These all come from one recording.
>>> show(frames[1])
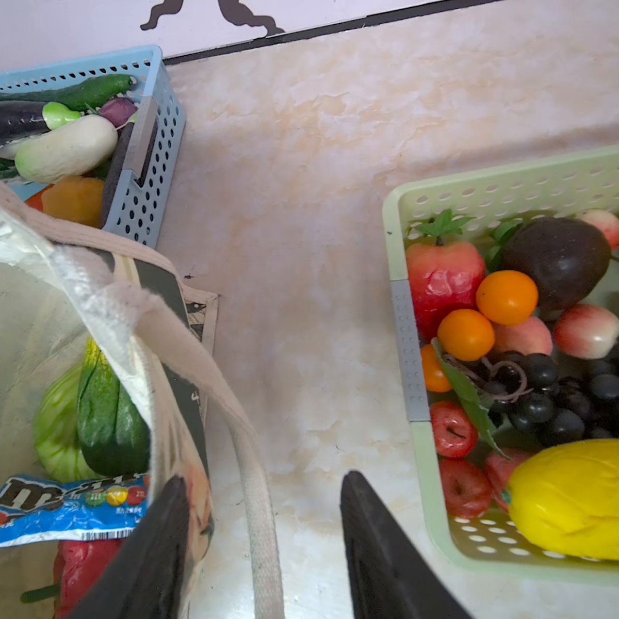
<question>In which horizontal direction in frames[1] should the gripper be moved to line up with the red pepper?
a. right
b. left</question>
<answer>b</answer>
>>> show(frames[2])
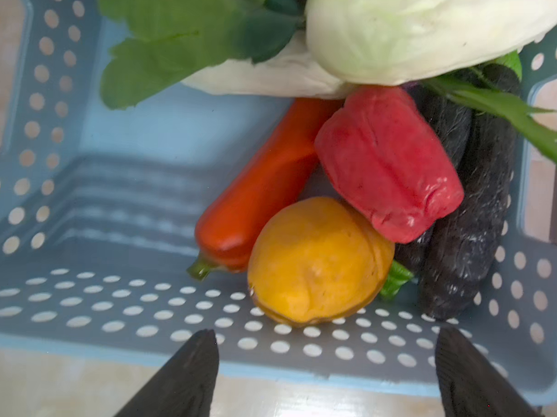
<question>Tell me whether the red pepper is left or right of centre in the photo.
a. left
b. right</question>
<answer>b</answer>
